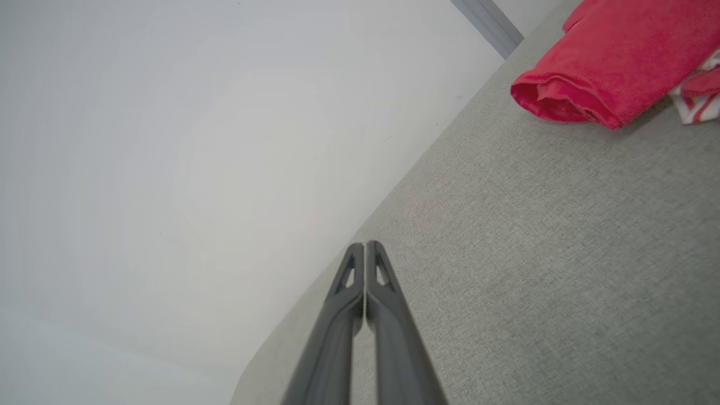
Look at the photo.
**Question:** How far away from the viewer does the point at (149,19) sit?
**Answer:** 46.6 centimeters

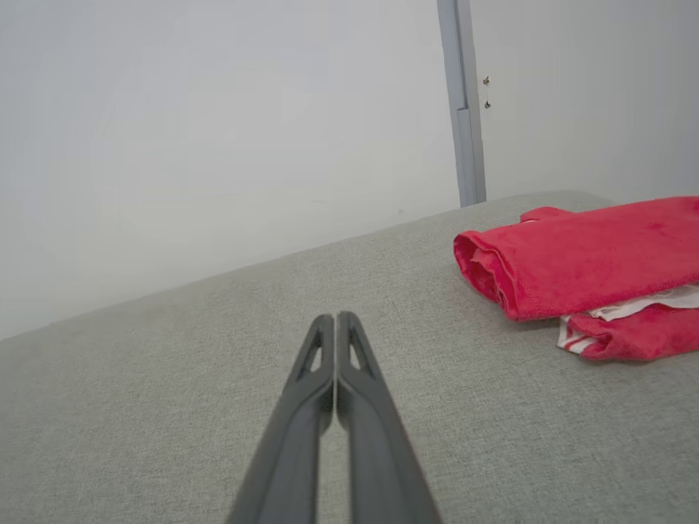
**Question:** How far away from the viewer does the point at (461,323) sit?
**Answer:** 27.4 centimeters

